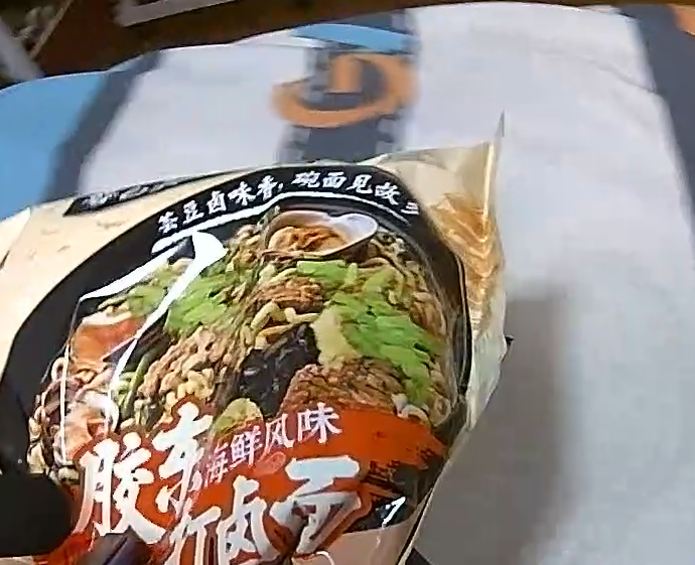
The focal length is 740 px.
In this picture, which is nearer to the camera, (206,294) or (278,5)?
(206,294)

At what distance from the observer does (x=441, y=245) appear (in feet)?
0.516

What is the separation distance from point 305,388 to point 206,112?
329 millimetres

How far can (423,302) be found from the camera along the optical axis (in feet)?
0.482

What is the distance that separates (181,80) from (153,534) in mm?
385

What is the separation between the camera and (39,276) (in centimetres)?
18.5

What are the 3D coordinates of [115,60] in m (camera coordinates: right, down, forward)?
(-0.426, -0.431, 1.341)

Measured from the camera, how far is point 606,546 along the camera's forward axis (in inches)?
8.34

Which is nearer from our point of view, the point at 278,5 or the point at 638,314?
the point at 638,314

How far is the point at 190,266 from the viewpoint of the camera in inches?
6.32

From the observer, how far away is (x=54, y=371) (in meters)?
0.164

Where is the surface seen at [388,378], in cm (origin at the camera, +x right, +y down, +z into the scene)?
(0.7, 1.7, 13.4)

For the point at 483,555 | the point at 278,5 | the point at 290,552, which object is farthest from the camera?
the point at 278,5

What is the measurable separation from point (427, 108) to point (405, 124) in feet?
0.050

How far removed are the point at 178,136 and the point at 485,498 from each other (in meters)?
0.280

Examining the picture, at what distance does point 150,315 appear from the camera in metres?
0.158

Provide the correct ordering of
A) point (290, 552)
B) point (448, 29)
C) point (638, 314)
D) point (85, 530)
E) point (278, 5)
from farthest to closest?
point (278, 5) > point (448, 29) > point (638, 314) > point (85, 530) > point (290, 552)

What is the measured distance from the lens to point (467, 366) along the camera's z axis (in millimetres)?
146

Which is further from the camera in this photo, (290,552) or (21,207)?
(21,207)

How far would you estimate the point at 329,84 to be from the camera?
0.412m

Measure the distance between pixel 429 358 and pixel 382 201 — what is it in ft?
0.123

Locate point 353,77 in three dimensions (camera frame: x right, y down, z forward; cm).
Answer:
(0.5, -11.5, 41.1)

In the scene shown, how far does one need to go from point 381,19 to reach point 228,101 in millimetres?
107
